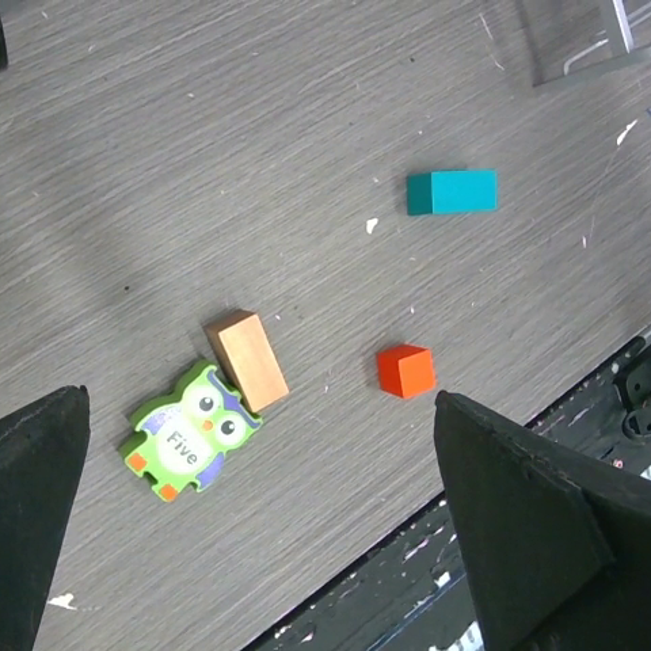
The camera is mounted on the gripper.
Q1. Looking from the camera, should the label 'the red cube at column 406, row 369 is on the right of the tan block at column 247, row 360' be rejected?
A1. no

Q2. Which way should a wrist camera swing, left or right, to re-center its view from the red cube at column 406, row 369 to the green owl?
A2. left

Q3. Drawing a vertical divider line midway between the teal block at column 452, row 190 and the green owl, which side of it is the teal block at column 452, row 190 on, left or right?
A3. right

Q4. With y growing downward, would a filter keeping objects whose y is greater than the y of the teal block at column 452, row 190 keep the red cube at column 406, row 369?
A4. yes

